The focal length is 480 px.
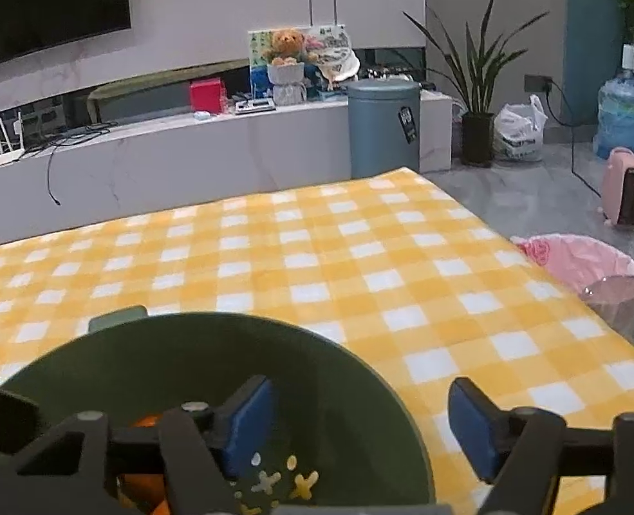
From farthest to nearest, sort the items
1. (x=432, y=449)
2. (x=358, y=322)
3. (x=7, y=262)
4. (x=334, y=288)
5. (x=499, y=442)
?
1. (x=7, y=262)
2. (x=334, y=288)
3. (x=358, y=322)
4. (x=432, y=449)
5. (x=499, y=442)

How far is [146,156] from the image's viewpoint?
5.454 ft

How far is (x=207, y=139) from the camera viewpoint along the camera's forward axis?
168.3 centimetres

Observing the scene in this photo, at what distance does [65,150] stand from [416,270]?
161.2cm

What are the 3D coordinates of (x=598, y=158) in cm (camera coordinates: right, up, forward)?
(133.9, 49.0, 200.8)

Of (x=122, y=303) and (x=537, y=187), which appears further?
(x=537, y=187)

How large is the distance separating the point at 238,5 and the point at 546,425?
1965 millimetres

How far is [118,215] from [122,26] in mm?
725

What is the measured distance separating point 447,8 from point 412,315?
6.401ft

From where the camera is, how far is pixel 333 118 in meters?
1.724

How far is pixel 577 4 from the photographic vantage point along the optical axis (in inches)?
74.93

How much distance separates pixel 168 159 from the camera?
168.2 cm

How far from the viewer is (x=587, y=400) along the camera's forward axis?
0.813ft

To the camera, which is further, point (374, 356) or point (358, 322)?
point (358, 322)

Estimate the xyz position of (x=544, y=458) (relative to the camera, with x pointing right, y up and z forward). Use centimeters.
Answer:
(4.0, -3.6, 7.4)

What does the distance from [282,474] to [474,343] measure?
159mm

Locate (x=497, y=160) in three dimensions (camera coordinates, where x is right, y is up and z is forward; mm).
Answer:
(792, 435, 2005)

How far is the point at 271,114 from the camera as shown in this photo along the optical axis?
1.685m

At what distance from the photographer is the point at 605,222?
1371 mm

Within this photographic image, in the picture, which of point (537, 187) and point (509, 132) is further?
point (509, 132)

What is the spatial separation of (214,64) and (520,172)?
1.332 meters

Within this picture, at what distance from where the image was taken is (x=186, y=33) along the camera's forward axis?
173.1 cm

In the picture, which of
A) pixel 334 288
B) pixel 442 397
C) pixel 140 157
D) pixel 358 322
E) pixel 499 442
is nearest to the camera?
pixel 499 442
